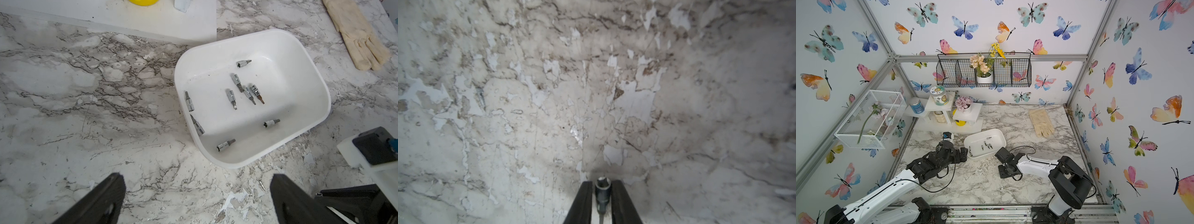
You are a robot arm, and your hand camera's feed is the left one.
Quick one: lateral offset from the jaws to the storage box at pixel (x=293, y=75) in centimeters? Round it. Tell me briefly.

19 cm to the right, roughly.

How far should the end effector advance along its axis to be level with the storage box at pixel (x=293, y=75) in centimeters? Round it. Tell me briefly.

Still 23 cm.

